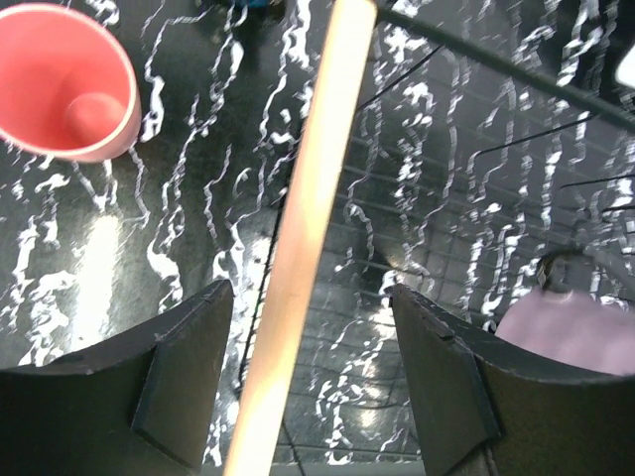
To list the pink cup at pixel (69,84) after the mauve cup at pixel (575,332) when naming things across the image from one edge to the other, which edge, right or left, do you begin at? Format: JSON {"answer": "right"}
If the image is turned a quarter turn counterclockwise, does the mauve cup at pixel (575,332) end up higher or lower than the pink cup at pixel (69,84)? Format: JSON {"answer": "higher"}
